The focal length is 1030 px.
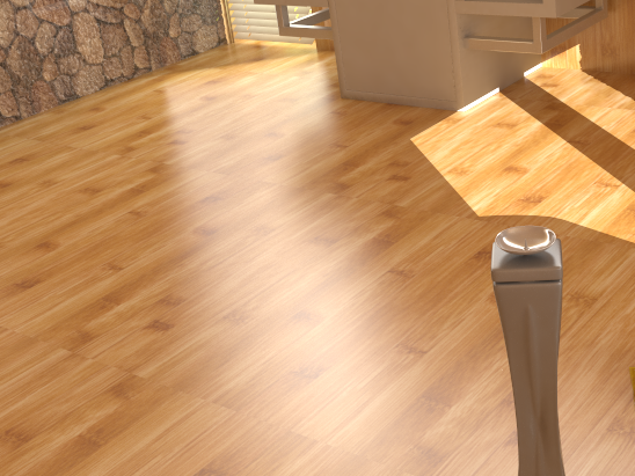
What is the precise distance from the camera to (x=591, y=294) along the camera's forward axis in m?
1.96

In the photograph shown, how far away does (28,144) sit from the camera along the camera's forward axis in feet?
11.1

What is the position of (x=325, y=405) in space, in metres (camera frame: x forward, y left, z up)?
(1.75, -0.01, -0.28)

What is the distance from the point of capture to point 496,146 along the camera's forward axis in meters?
2.77

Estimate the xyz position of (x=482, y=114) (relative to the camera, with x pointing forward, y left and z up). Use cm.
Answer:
(304, -49, 37)

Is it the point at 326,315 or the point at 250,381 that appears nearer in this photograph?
the point at 250,381

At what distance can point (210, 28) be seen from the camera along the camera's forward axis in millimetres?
4201

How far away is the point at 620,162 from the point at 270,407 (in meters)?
1.24

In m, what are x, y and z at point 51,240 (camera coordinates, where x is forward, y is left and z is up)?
(2.60, 0.65, 0.00)

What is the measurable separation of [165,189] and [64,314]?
2.24ft

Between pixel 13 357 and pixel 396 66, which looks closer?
pixel 13 357

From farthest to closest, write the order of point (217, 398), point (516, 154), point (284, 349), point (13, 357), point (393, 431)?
point (516, 154) → point (13, 357) → point (284, 349) → point (217, 398) → point (393, 431)

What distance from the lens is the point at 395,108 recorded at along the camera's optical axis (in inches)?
126

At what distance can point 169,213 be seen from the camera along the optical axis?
104 inches

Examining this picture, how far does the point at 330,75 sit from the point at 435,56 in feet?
2.16

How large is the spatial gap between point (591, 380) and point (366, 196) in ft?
3.27

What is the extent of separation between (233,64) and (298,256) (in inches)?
72.6

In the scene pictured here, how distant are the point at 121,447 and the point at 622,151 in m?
1.53

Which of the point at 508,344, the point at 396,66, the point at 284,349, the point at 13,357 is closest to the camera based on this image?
the point at 508,344

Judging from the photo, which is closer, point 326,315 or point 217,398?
point 217,398

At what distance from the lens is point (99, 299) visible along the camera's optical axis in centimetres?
225

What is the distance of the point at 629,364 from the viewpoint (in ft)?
5.66

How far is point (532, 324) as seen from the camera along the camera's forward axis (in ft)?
3.73
